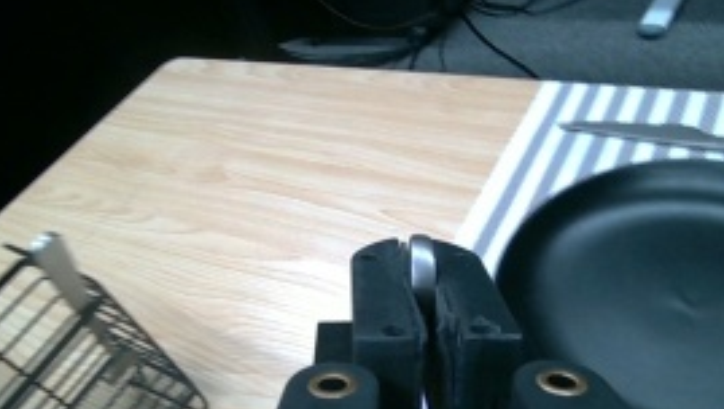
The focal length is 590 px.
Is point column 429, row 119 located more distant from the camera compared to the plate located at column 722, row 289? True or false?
True.
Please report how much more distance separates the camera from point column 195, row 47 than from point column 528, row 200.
137.8 centimeters.
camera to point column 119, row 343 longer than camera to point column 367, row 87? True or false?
False.
